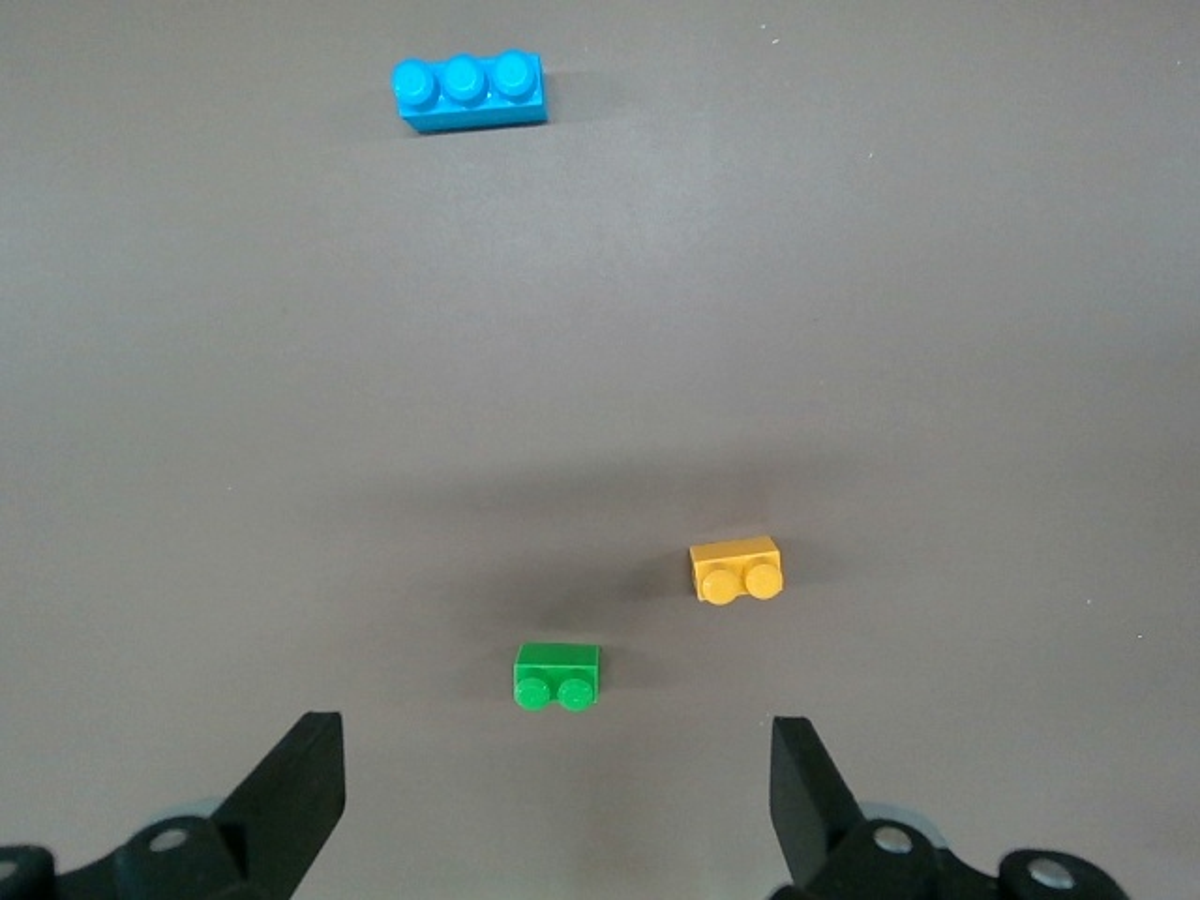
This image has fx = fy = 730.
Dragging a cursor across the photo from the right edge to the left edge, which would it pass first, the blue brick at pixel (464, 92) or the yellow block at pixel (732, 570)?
the yellow block
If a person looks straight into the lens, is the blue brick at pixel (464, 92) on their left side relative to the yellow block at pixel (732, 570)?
no
